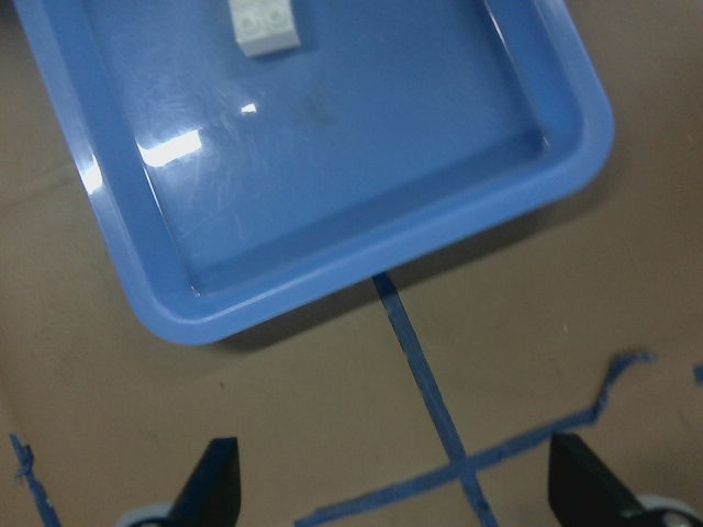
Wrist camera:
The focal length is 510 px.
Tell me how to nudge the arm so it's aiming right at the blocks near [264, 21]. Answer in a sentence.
The offset is 6.1 centimetres to the left and 17.9 centimetres up.
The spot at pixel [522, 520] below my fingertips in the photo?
Yes.
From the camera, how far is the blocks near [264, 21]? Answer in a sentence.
The blocks near [264, 21] sits about 27.6 centimetres away.
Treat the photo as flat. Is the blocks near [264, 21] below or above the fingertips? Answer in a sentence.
In the photo, the blocks near [264, 21] is above the fingertips.
